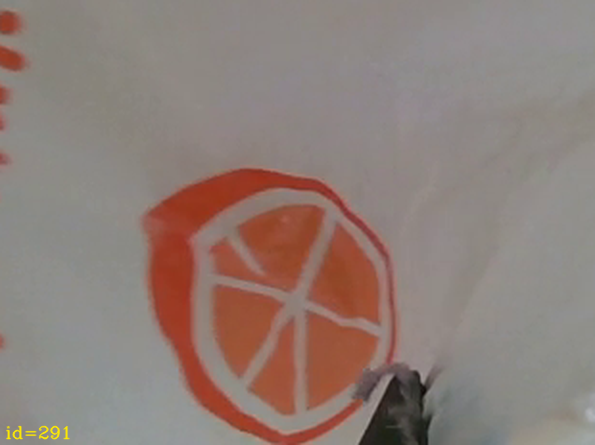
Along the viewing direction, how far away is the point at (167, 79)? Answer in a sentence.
Looking through the camera, the point at (167, 79) is about 6.1 inches away.
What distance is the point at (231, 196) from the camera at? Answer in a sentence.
The point at (231, 196) appears at a camera distance of 6.1 inches.
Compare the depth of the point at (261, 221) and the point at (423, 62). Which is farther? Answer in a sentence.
Out of the point at (261, 221) and the point at (423, 62), the one further from the camera is the point at (261, 221).
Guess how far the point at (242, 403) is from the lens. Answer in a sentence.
Relative to the camera, the point at (242, 403) sits at a depth of 6.7 inches.
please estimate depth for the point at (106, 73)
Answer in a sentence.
Relative to the camera, the point at (106, 73) sits at a depth of 6.3 inches.
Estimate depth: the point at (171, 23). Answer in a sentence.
The depth at the point at (171, 23) is 6.0 inches.
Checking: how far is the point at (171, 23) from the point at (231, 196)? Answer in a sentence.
A straight line from the point at (171, 23) to the point at (231, 196) would be 1.4 inches long.
